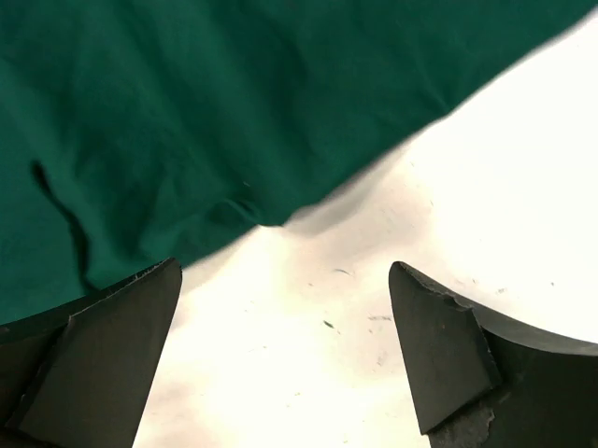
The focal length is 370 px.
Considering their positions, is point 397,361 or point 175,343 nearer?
point 397,361

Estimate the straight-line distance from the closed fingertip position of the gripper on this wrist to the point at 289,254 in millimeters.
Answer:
131

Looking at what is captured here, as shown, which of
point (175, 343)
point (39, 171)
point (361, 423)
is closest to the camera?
point (39, 171)

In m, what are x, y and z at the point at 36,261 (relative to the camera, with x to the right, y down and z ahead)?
(-0.209, 0.026, 0.288)

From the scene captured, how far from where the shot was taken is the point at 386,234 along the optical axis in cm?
25.5

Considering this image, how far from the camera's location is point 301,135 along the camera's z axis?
0.745ft

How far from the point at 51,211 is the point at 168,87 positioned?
0.411 feet

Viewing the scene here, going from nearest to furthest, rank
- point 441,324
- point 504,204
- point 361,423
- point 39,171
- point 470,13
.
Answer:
point 441,324, point 470,13, point 504,204, point 39,171, point 361,423

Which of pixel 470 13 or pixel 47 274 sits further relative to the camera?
pixel 47 274

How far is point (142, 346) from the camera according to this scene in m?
0.114

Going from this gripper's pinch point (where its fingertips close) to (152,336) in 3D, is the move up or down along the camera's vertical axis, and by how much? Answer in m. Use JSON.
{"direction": "down", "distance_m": 0.019}

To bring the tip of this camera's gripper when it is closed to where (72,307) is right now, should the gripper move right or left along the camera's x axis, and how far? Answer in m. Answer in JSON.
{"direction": "left", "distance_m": 0.052}

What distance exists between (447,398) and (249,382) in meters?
0.259

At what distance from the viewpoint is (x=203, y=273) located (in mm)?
308

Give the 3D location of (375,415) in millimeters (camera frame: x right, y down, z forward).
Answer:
(61, 150, 292)

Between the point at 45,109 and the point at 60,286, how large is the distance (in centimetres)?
12.5

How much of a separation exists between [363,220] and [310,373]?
0.137 metres

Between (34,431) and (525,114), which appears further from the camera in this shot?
(525,114)

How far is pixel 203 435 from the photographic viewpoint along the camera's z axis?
0.353 m

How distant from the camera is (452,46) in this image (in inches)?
8.38

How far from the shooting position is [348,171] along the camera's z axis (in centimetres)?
22.2

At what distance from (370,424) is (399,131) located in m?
0.230

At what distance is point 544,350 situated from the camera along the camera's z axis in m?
0.061

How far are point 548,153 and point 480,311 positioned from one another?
0.568 ft

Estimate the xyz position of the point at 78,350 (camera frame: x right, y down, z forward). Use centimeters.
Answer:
(-4.9, 2.7, 8.1)

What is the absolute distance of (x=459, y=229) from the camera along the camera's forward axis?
0.240m

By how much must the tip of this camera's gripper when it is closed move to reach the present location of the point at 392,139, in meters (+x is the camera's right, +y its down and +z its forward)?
(0.064, -0.072, 0.077)
